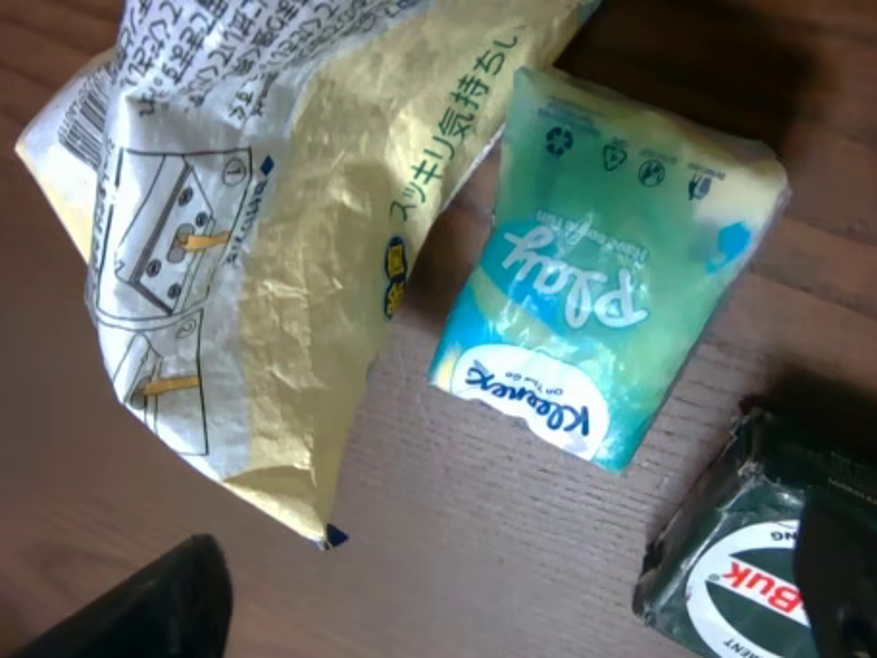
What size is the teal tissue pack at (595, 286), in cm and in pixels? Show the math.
True span ≈ 7.0 cm
Endpoints: (541, 436), (659, 113)
Apparent span = √((659 − 541)² + (436 − 113)²) = 344 px
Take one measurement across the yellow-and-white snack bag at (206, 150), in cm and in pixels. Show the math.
True span ≈ 8.2 cm
Endpoints: (70, 84), (418, 253)
Apparent span = √((418 − 70)² + (253 − 84)²) = 387 px
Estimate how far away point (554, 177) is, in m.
0.110
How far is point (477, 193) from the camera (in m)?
0.152
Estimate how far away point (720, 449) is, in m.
0.160
